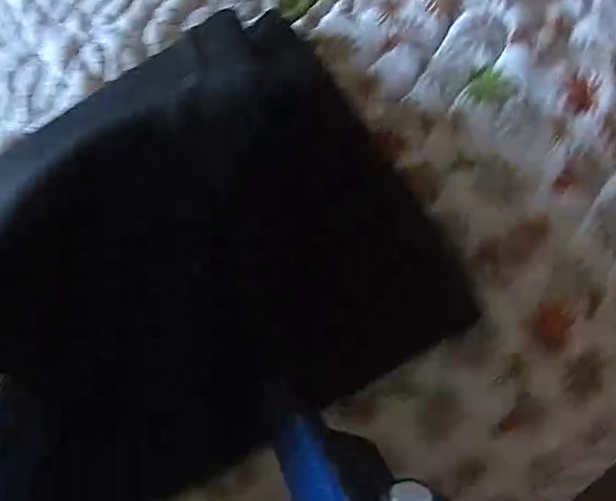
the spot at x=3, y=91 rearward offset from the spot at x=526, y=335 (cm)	9.3
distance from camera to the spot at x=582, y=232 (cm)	13.3
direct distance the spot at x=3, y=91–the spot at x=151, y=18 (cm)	8.6
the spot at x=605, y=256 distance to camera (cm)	13.0
